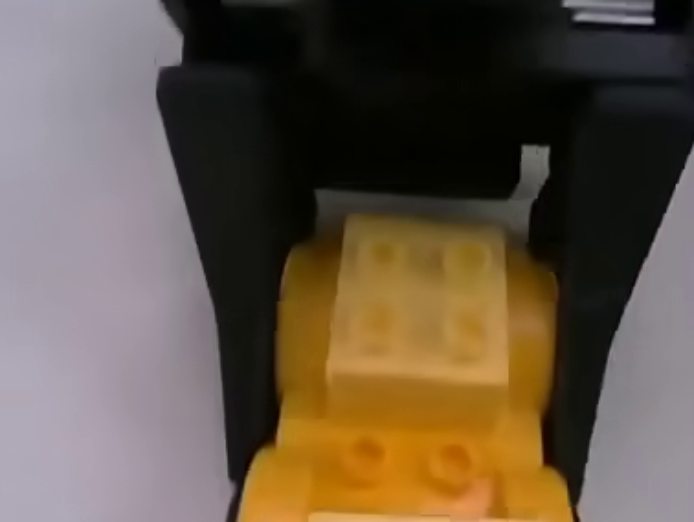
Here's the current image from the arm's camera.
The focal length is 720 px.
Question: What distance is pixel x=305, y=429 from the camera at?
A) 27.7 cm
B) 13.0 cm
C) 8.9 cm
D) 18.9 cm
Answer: B)

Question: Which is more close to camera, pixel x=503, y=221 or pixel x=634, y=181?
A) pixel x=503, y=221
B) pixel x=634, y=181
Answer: B)

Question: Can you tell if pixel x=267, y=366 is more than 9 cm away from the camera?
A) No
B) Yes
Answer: B)

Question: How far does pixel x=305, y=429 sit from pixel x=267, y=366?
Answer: 1.5 cm.

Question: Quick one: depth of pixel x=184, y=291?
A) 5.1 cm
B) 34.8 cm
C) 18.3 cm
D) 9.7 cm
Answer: C)

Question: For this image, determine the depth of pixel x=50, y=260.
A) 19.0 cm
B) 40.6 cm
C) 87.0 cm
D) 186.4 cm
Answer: A)

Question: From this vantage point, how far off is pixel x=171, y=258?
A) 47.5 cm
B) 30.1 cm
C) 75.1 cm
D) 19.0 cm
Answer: D)

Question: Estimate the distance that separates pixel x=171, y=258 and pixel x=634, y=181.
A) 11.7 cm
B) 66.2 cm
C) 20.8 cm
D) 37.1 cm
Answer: A)

